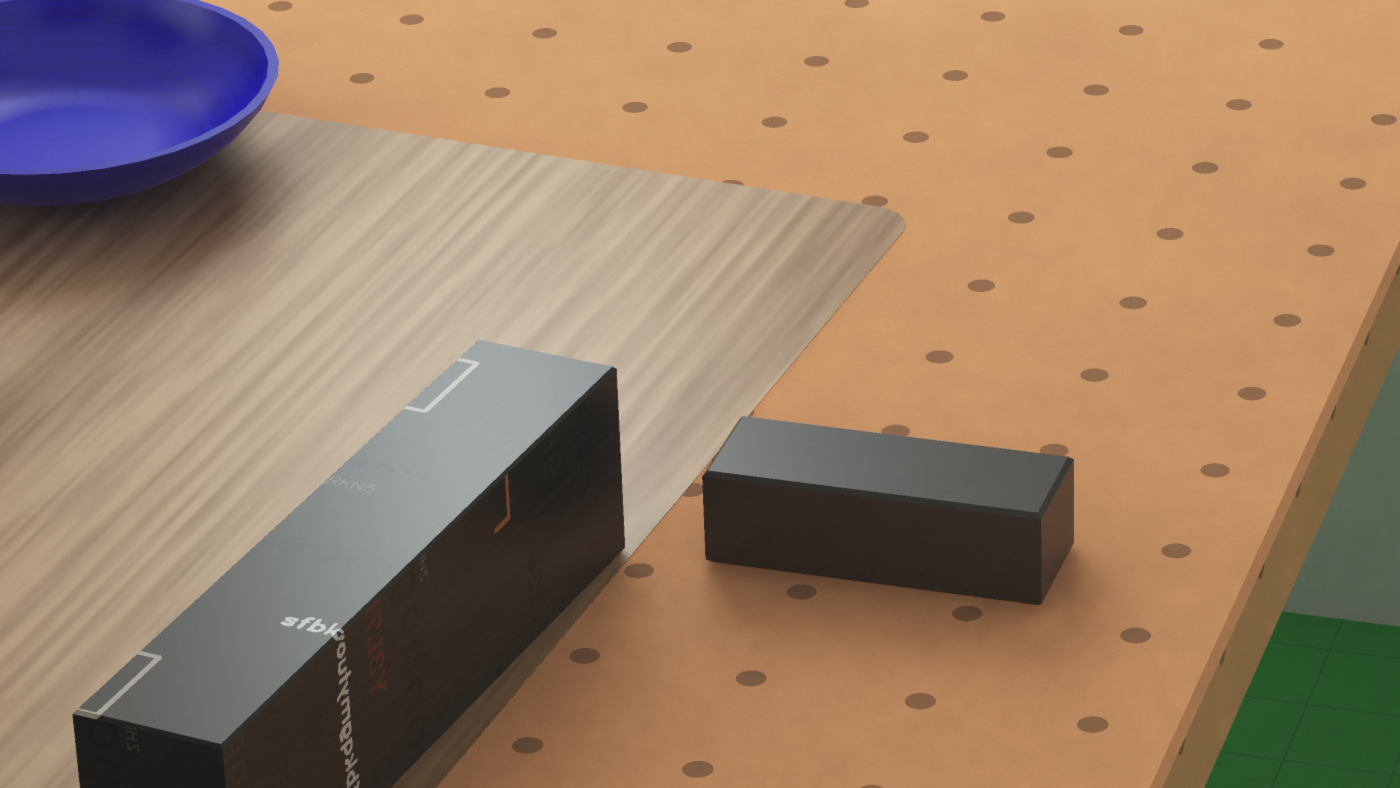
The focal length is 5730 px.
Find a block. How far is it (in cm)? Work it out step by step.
Pixel: (889, 509)
Endpoints: (703, 487), (1073, 533)
Span in the image = √((1073 − 703)² + (533 − 487)²) = 373 px
Actual span ≈ 8.9 cm
Depth = focal length × actual span / span in the image = 5730 × 8.9 / 373 = 136.7 cm
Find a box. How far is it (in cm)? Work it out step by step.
Pixel: (380, 592)
Endpoints: (290, 514), (467, 707)
Span in the image = √((467 − 290)² + (707 − 514)²) = 262 px
Actual span ≈ 6.2 cm
Depth = focal length × actual span / span in the image = 5730 × 6.2 / 262 = 135.6 cm
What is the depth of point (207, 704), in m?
1.234
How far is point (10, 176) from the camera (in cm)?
152.8
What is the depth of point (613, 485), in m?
1.375
